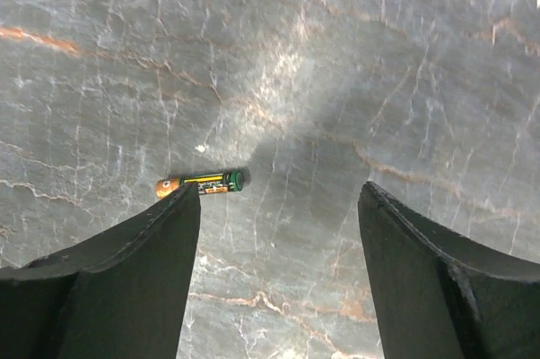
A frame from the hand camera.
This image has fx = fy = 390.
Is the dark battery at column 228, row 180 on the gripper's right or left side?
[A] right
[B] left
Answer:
[B]
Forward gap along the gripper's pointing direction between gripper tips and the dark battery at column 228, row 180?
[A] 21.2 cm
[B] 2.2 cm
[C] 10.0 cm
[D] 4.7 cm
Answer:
[B]
